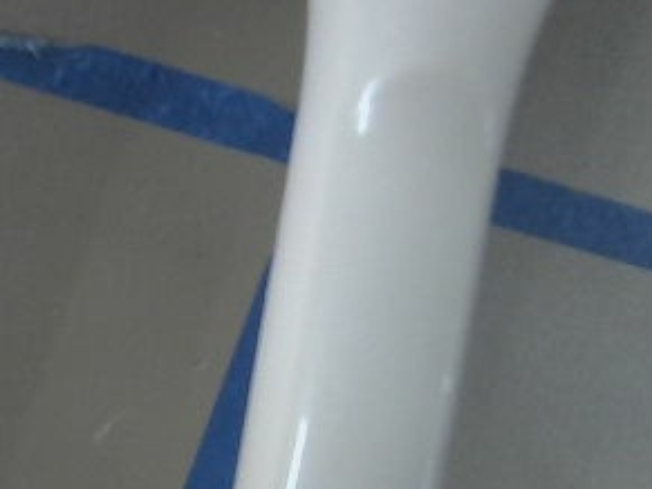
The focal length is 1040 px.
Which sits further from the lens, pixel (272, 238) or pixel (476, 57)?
Pixel (272, 238).
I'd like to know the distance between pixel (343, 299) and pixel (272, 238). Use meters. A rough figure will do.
About 0.06m.
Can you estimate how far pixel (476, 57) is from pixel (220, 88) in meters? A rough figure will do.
About 0.06m.
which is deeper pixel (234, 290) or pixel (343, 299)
Pixel (234, 290).
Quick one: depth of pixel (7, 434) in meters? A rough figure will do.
About 0.19m.
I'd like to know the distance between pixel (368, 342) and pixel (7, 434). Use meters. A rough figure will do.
About 0.10m.
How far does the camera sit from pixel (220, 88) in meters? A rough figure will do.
About 0.17m.
